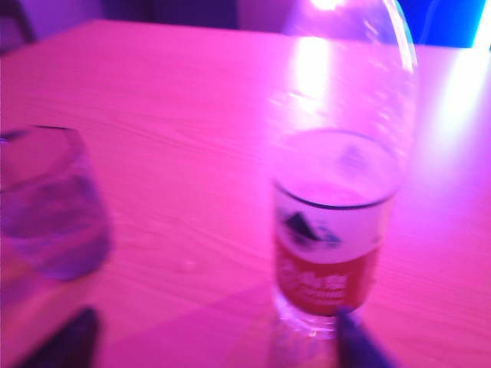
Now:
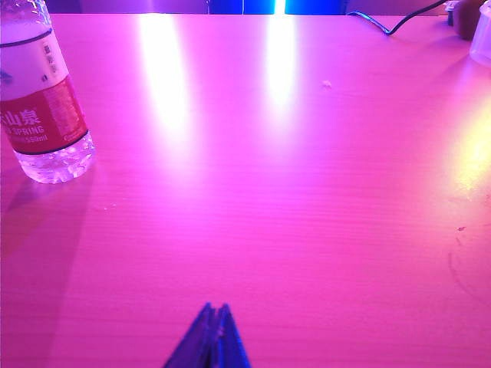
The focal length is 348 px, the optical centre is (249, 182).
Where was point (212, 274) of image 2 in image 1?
out of view
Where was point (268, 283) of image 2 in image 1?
out of view
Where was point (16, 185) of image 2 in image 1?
[263, 326]
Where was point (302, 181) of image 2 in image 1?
out of view
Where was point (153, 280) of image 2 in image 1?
out of view
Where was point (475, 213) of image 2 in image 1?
out of view
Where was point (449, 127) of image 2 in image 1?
out of view
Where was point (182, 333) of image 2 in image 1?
out of view
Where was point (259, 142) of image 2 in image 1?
out of view
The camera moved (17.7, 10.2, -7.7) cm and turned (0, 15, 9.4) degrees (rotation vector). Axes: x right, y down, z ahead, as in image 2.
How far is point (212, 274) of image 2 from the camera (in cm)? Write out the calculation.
Match in image 1: out of view, so can't triangulate
Depth by eye ≈ 24.2 cm
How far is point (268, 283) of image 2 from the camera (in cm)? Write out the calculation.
Match in image 1: out of view, so can't triangulate
Depth by eye ≈ 23.7 cm
